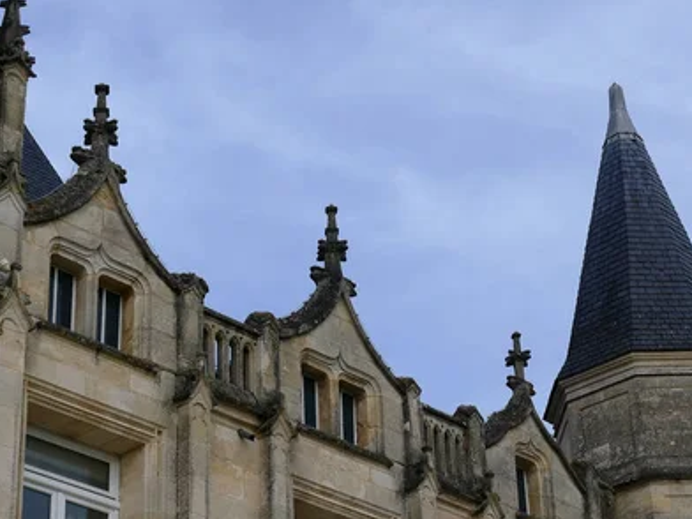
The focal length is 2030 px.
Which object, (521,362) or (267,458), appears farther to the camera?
(521,362)

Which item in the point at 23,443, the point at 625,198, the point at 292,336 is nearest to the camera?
the point at 23,443

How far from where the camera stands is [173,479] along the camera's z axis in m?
17.8

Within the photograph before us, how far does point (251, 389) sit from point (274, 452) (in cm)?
79

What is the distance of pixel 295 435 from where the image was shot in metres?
19.0

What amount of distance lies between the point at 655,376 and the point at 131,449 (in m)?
7.76

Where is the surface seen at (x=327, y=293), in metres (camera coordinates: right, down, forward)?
(-0.19, 0.35, 20.88)

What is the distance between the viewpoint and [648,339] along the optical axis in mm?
23652

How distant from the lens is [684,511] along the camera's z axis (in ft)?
74.0

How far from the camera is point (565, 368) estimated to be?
955 inches

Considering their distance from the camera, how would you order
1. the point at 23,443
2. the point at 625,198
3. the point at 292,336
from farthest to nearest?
1. the point at 625,198
2. the point at 292,336
3. the point at 23,443

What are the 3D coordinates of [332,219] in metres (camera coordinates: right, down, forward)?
(-0.14, -0.42, 21.71)

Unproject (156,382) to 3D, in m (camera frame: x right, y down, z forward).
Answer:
(-1.70, 1.10, 18.21)

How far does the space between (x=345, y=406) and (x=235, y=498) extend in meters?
2.55

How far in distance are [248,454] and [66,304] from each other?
215cm

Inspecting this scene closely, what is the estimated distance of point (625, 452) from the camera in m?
23.1

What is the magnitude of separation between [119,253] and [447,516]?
14.2ft

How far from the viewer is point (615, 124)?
27131mm

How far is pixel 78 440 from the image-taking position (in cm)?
1779

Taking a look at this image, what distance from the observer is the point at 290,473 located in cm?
1878

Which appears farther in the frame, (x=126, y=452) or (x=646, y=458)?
(x=646, y=458)

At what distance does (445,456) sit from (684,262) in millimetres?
5584

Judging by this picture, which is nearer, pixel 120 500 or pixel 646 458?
pixel 120 500
